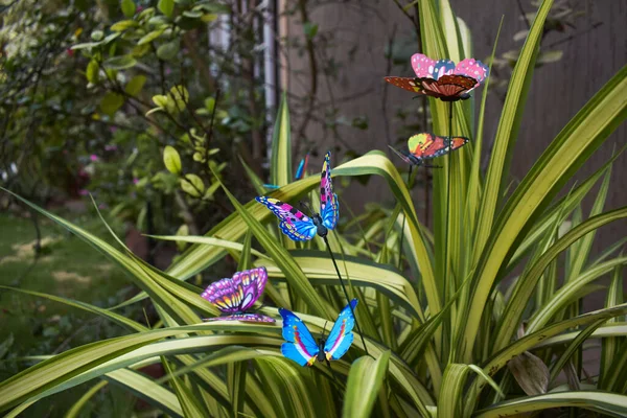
In camera coordinates, the orange and black butterfly near (442, 77) has a depth of 76.4 centimetres.
As the crow flies, the wire stem near (448, 208) to the orange and black butterfly near (442, 77) is 18.9 centimetres.
The estimated distance from the thin metal stake near (346, 294) to the point at (459, 198) is 24.0 centimetres.
